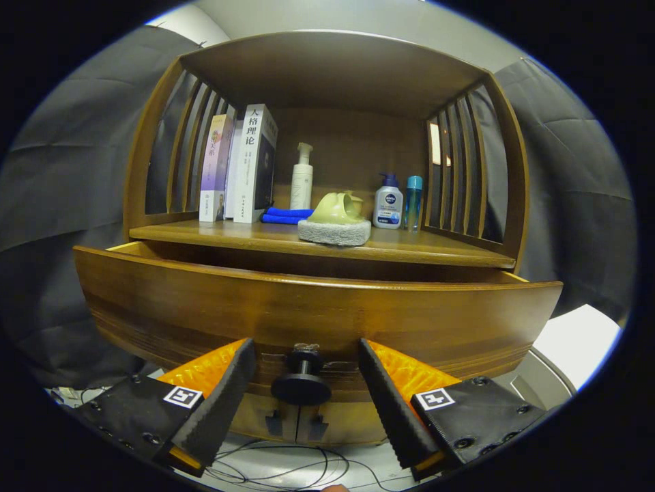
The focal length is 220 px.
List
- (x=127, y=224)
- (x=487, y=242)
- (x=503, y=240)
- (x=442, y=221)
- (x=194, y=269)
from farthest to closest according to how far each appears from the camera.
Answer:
(x=442, y=221)
(x=487, y=242)
(x=503, y=240)
(x=127, y=224)
(x=194, y=269)

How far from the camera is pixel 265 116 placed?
0.367 m

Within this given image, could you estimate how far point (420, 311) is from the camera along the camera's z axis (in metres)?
0.132

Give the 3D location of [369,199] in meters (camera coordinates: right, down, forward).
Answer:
(0.110, -0.140, 0.565)

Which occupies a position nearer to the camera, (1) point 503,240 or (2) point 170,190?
(1) point 503,240

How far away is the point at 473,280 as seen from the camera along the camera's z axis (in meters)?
0.255

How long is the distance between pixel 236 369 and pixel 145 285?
0.107m

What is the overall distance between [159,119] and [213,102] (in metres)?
0.213

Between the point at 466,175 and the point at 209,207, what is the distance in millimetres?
485

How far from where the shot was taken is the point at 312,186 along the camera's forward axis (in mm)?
560

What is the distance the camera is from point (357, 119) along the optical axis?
1.728 feet

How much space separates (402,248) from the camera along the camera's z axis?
0.797 ft

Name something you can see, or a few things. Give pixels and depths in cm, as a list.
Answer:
- grey sponge [335,231]: 21.9 cm
- blue cloth [286,214]: 40.7 cm
- pump bottle [301,178]: 45.5 cm

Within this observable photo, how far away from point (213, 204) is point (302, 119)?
386 mm

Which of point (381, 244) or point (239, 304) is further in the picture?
point (381, 244)

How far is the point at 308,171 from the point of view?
45.7 cm

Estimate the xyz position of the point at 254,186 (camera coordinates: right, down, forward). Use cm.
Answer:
(-13.0, -12.4, 37.3)

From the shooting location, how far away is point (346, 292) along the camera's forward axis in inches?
5.08
